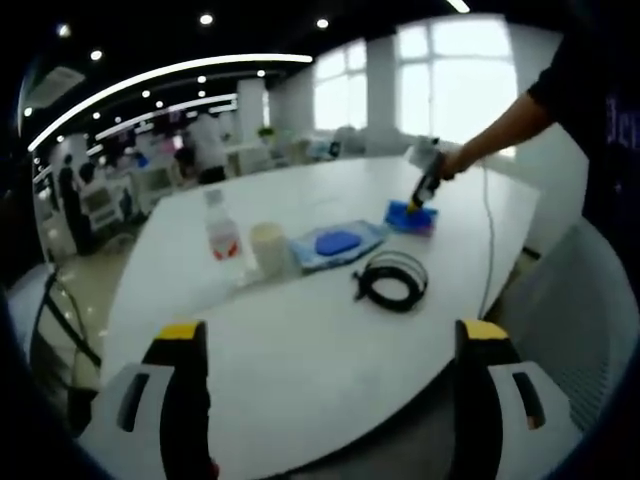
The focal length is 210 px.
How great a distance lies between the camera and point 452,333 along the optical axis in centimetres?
24.6

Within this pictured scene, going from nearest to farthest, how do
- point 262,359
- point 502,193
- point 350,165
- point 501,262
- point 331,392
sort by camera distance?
point 331,392 < point 262,359 < point 501,262 < point 502,193 < point 350,165

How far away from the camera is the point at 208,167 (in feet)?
7.62

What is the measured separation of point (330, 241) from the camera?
17.91 inches

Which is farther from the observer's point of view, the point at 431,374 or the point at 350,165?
the point at 350,165

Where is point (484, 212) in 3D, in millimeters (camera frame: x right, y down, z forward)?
(579, -81, 630)

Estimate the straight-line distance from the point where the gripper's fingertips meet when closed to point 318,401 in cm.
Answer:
14.5

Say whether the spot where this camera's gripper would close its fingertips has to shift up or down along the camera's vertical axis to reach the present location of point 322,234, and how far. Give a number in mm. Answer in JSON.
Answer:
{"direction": "up", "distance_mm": 50}

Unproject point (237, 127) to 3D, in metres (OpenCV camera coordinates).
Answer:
(-2.449, -2.887, 4.847)

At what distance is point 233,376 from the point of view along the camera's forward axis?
20.0 centimetres

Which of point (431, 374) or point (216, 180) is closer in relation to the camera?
point (431, 374)

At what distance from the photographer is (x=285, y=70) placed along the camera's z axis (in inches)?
172.14

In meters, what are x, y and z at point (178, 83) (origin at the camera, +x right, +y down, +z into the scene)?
(-3.513, -3.541, 3.060)

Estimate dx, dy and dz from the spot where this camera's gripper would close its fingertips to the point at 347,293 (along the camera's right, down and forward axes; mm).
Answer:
(34, 45, 211)

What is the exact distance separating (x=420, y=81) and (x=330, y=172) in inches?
91.77

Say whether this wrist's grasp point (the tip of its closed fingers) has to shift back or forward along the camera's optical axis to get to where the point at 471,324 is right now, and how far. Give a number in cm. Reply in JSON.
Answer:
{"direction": "back", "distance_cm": 4.1}

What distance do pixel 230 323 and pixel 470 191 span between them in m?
1.07

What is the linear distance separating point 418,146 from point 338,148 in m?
2.30

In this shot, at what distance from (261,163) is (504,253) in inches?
124.51

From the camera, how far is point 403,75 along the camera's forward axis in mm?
2257

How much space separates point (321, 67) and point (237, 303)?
192.88 inches

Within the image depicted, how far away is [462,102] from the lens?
1.76 metres

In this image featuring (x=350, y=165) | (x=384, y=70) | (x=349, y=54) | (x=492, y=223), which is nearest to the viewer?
(x=492, y=223)

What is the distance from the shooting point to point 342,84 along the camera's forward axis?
3.27 meters

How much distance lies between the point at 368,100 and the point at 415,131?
1.01 metres

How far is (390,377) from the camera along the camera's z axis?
203 mm
